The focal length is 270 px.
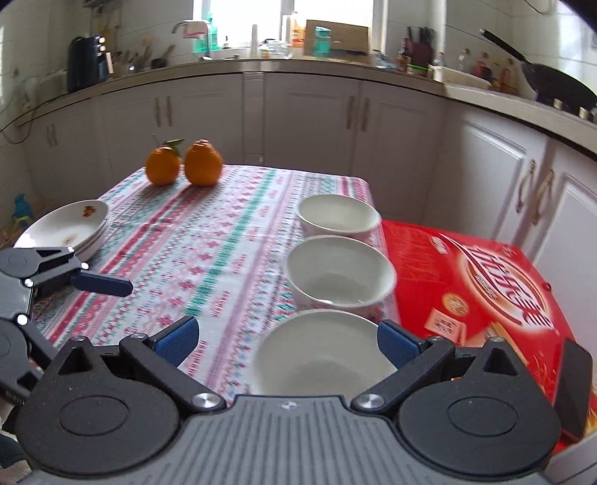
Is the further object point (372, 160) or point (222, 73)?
point (372, 160)

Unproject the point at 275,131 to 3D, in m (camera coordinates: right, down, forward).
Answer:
(-0.055, -0.514, 1.065)

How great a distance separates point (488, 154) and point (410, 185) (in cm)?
49.4

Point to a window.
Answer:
(283, 22)

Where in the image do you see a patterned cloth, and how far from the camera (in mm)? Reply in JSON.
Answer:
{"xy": [209, 238], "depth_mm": 384}

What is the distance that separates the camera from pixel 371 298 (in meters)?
0.272

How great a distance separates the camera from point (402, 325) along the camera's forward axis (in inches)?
11.26

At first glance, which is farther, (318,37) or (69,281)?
(318,37)

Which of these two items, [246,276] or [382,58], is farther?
[382,58]

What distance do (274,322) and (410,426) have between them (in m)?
0.230

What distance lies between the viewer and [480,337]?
268mm

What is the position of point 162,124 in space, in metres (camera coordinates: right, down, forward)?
(-0.573, -0.595, 1.064)

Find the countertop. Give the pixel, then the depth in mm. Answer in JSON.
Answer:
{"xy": [335, 65], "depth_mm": 848}

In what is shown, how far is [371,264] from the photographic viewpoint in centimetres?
28.6

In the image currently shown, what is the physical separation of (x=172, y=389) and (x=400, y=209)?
1.297 m

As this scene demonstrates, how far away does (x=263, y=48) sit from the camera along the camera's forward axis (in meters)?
1.171

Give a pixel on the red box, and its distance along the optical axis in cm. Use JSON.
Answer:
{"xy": [485, 291], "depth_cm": 32.9}

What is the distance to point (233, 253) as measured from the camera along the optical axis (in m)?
0.360

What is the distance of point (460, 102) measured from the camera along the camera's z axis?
77.1cm

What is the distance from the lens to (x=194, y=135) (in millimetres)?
1097

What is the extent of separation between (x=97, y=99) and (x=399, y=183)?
4.985ft

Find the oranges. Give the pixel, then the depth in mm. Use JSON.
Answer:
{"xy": [203, 165], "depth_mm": 491}
